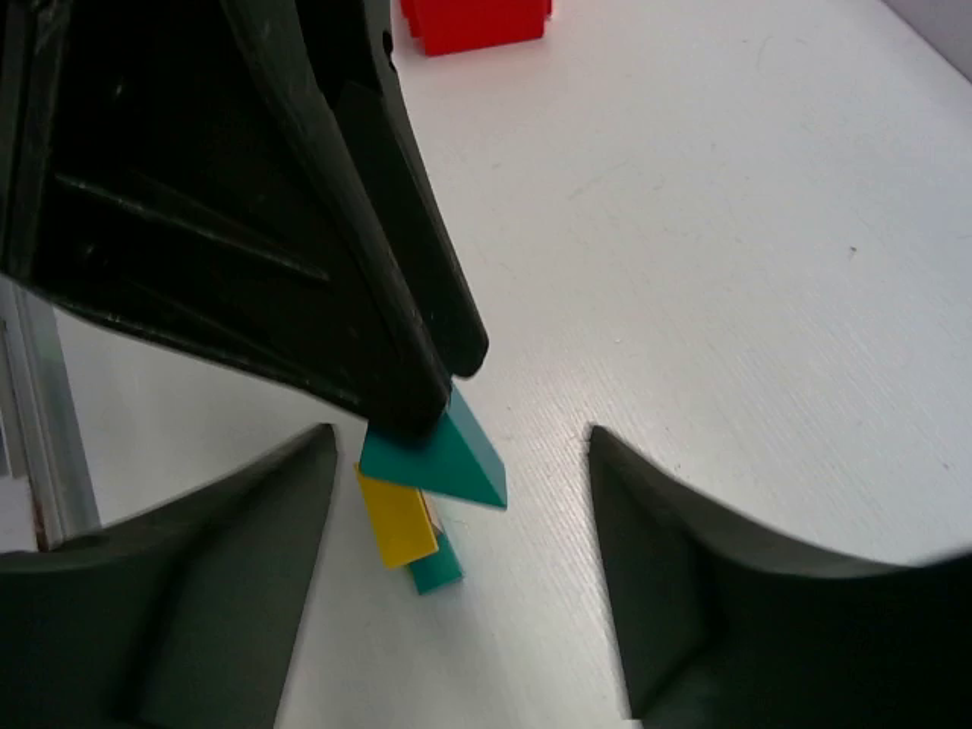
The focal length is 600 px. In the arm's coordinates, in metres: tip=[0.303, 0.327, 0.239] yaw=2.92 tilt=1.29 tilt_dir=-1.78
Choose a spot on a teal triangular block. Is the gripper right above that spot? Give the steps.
Teal triangular block: pixel (457, 463)
Going straight down, the gripper lands at: (461, 439)
Offset right in the image ≈ 0.001 m
Offset up in the image ≈ -0.011 m
Image right, in the arm's axes = (cos(yaw), sin(yaw)) = (cos(2.92), sin(2.92)) = (-0.976, 0.220)
Image up, in the arm's axes = (-sin(yaw), cos(yaw)) = (-0.220, -0.976)
Move = offset right × image right + offset up × image up = 0.001 × (-0.976, 0.220) + (-0.011) × (-0.220, -0.976) = (0.001, 0.011) m
Target = tip + move = (0.303, 0.327) + (0.001, 0.011) = (0.304, 0.338) m
Distance to move = √(0.001² + 0.011²) = 0.011 m
Lined up (within 0.02 m)? 0.011 < 0.02, so yes
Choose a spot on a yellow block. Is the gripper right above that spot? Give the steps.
Yellow block: pixel (397, 508)
Going straight down, the gripper lands at: (461, 439)
Offset right in the image ≈ -0.040 m
Offset up in the image ≈ 0.005 m (measured in the arm's xy plane; from this camera angle, the point appears below the landing spot)
Image right, in the arm's axes = (cos(yaw), sin(yaw)) = (cos(2.92), sin(2.92)) = (-0.976, 0.220)
Image up, in the arm's axes = (-sin(yaw), cos(yaw)) = (-0.220, -0.976)
Move = offset right × image right + offset up × image up = -0.040 × (-0.976, 0.220) + 0.005 × (-0.220, -0.976) = (0.038, -0.014) m
Target = tip + move = (0.303, 0.327) + (0.038, -0.014) = (0.341, 0.313) m
Distance to move = √(0.038² + (-0.014)²) = 0.040 m
Lined up (within 0.02 m)? 0.040 ≥ 0.02, so no
